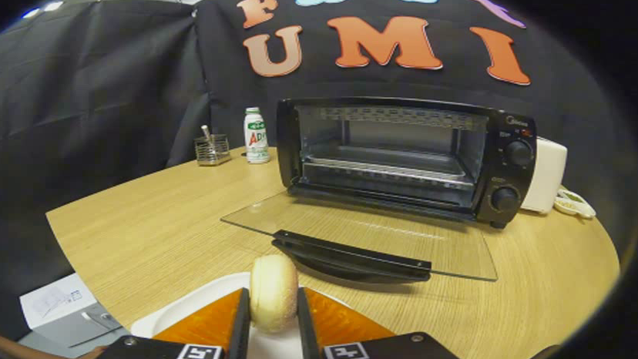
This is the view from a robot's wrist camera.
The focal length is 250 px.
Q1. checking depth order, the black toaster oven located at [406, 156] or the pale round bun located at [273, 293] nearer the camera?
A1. Pretty sure it's the pale round bun.

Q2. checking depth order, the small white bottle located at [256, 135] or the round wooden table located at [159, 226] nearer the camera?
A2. Pretty sure it's the round wooden table.

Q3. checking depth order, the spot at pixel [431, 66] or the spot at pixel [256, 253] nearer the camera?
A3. Pretty sure it's the spot at pixel [256, 253].

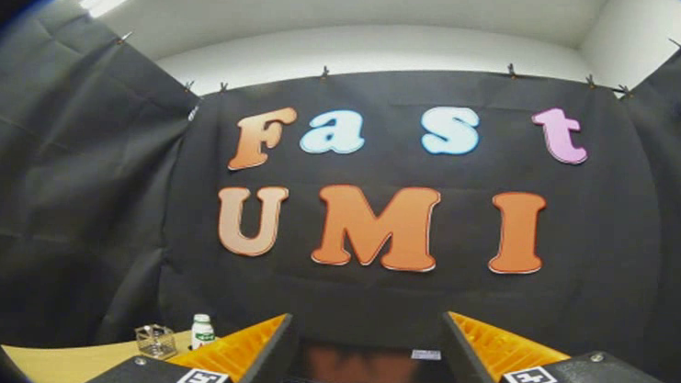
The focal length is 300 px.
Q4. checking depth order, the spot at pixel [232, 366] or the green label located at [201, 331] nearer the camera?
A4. Pretty sure it's the spot at pixel [232, 366].

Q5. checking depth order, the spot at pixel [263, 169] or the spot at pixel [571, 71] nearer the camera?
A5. Pretty sure it's the spot at pixel [263, 169].

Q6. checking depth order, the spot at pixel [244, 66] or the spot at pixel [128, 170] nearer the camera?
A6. Pretty sure it's the spot at pixel [128, 170].

